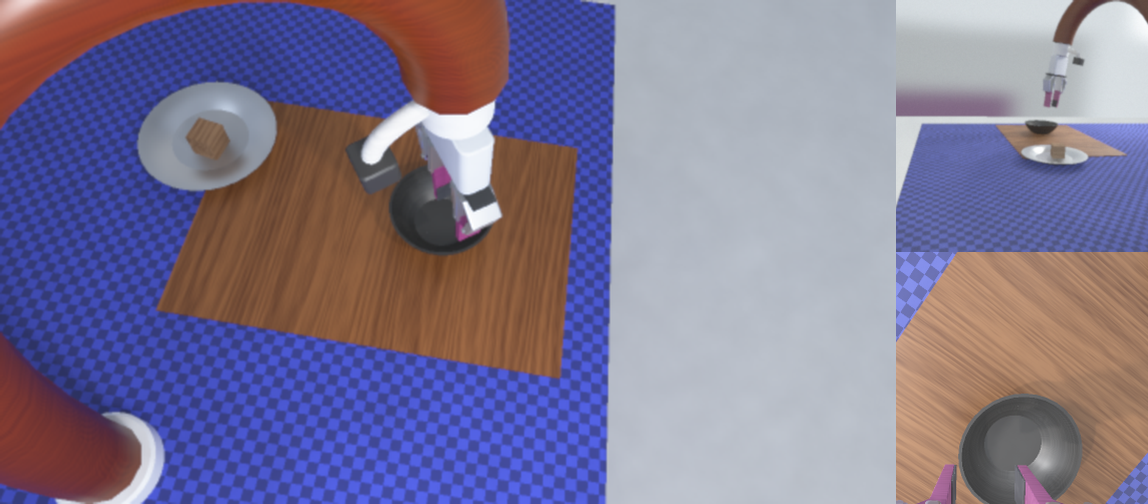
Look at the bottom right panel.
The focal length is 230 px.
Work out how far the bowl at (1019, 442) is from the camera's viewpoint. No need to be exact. It's about 0.24 meters away.
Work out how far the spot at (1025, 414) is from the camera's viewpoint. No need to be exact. It's about 0.24 meters away.
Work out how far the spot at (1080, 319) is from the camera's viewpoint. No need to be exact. It's about 0.25 meters away.
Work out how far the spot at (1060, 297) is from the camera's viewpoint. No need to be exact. It's about 0.25 meters away.
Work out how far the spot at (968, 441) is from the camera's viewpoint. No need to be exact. It's about 0.21 meters away.
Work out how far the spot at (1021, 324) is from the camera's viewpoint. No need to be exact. It's about 0.24 meters away.
